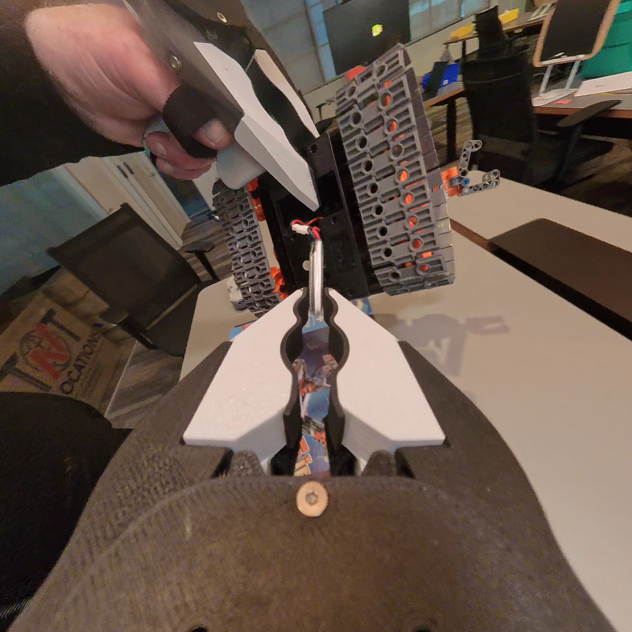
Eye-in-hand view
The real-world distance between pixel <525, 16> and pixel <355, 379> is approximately 21.5 ft.
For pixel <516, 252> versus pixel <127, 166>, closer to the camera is pixel <516, 252>.
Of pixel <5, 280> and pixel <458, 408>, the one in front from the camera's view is pixel <458, 408>.
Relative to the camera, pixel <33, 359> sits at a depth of 5.7 ft.
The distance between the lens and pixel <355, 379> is 0.3 ft.
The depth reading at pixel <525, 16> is 12.7 ft.
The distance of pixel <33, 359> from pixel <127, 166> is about 9.7 ft.
